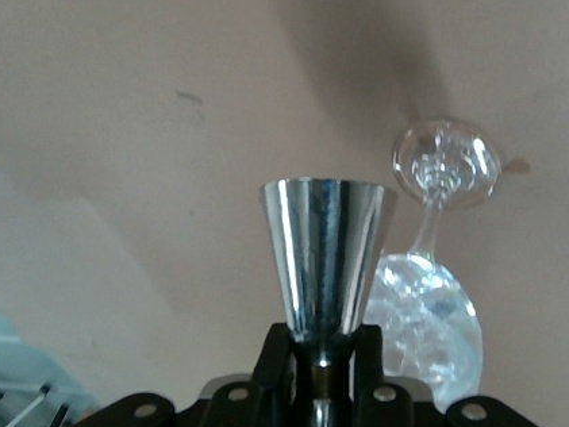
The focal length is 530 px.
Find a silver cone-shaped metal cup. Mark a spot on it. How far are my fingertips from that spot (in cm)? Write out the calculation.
Where the fingertips would meet: pixel (324, 375), depth ~ 16.4 cm
Silver cone-shaped metal cup: pixel (327, 222), depth ~ 14.4 cm
Forward = object depth - fingertip depth = 14.4 - 16.4 = -2.0 cm
Right of the fingertips ~ 0.2 cm
Down from the fingertips ~ -5.0 cm
Distance = sqrt(forward**2 + right**2 + down**2) = sqrt((-2.0)**2 + 0.2**2 + (-5.0)**2) = 5.4 cm
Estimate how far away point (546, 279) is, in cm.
37.2
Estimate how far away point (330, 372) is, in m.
0.141
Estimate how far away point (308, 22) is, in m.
0.303
